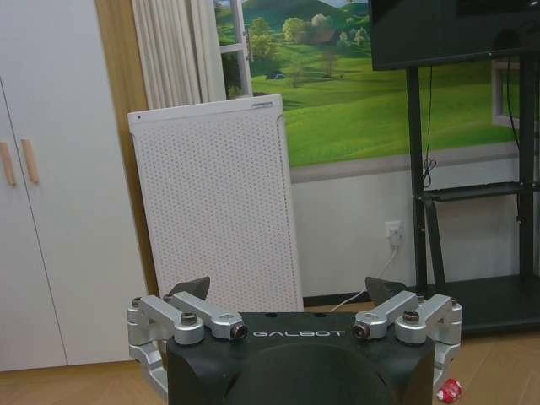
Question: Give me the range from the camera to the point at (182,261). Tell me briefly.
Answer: It's about 127 centimetres away.

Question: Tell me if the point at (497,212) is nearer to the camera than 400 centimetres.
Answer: yep

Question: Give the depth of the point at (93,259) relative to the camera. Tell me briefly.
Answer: The point at (93,259) sits about 130 centimetres away.

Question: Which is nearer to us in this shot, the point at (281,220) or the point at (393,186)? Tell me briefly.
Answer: That would be the point at (281,220).

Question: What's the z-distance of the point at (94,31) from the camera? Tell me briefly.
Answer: Depth: 116 centimetres.

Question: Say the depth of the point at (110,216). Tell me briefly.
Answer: 127 centimetres, roughly.

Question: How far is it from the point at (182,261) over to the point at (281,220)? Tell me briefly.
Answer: Just about 41 centimetres.

